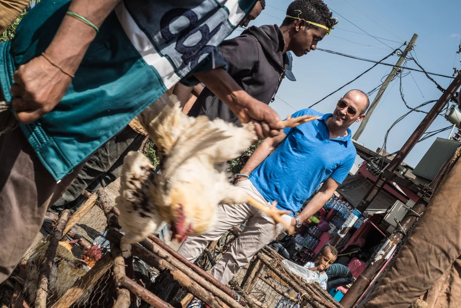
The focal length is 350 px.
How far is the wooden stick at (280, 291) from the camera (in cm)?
328.7
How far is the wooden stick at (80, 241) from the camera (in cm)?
265.4
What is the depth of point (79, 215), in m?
2.44
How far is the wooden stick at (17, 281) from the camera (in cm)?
210.2
